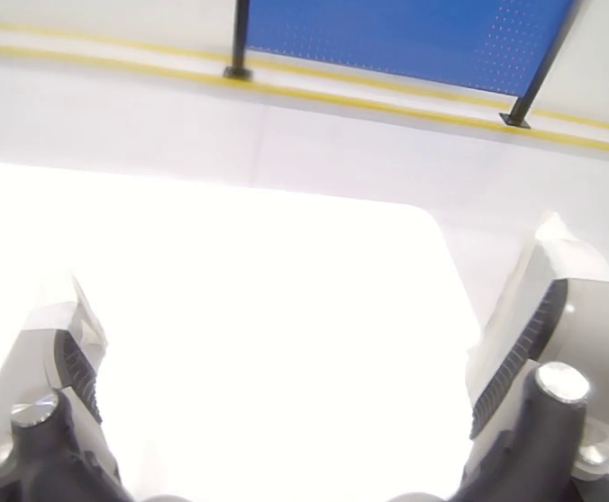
nearer to lens (pixel (595, 122) / pixel (184, 77)) ... Pixel (184, 77)
pixel (462, 215) z distance from camera ... 1.69 meters
greater camera distance (pixel (558, 172), pixel (263, 455)) ... Pixel (558, 172)
pixel (335, 82) vs pixel (426, 292) farther ... Pixel (335, 82)
pixel (595, 122) → pixel (184, 77) length ... 2.37 meters
